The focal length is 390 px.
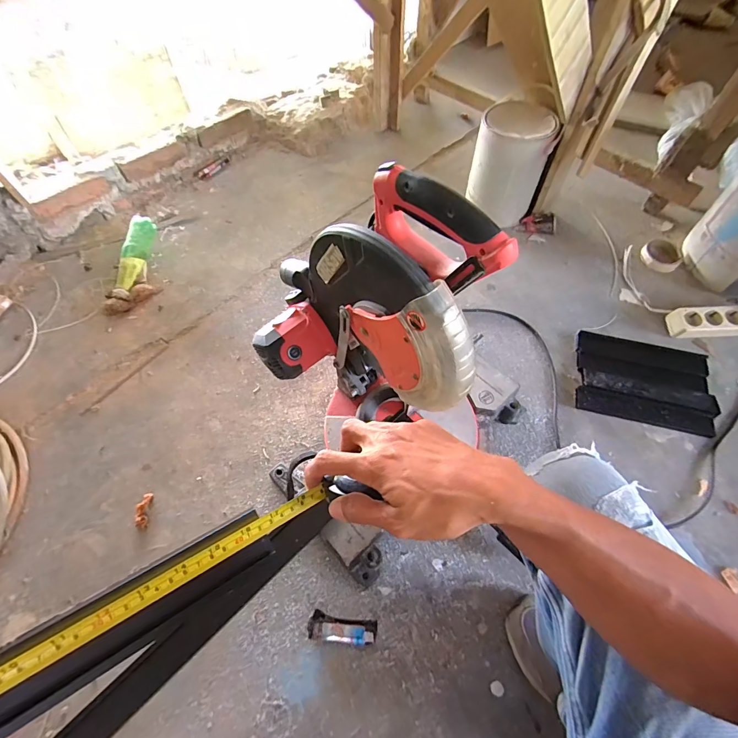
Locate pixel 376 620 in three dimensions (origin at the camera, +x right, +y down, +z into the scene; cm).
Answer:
(1.2, 39.0, 59.9)

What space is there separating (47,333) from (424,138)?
1.177m

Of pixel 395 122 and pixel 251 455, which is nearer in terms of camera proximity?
pixel 251 455

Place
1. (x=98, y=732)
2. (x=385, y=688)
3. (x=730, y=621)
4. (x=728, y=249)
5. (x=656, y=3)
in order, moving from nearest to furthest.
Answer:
(x=730, y=621) < (x=98, y=732) < (x=385, y=688) < (x=656, y=3) < (x=728, y=249)

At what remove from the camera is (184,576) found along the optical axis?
29.2cm

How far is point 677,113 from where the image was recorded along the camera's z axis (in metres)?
1.218

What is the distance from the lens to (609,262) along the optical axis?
0.975 m

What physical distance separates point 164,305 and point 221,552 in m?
0.749

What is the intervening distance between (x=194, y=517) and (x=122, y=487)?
15.4cm

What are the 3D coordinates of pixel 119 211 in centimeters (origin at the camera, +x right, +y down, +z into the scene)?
(-67.5, -42.7, 104.7)

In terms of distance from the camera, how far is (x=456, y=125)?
1277 millimetres

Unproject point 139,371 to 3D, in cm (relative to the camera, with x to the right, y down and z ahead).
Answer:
(-48.9, 0.5, 82.2)

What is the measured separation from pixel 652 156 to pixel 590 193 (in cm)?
28.7

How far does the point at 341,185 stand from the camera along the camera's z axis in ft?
3.645

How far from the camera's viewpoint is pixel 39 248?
0.970m

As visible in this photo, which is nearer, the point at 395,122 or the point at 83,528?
the point at 83,528

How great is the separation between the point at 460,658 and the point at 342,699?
0.591 ft

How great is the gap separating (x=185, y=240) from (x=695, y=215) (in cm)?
132.4

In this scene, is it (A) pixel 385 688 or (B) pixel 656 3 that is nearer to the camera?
(A) pixel 385 688

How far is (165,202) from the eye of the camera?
42.30 inches

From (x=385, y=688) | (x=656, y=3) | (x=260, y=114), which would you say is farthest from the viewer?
(x=260, y=114)

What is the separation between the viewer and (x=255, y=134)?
118.7 cm

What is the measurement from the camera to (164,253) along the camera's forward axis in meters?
0.985
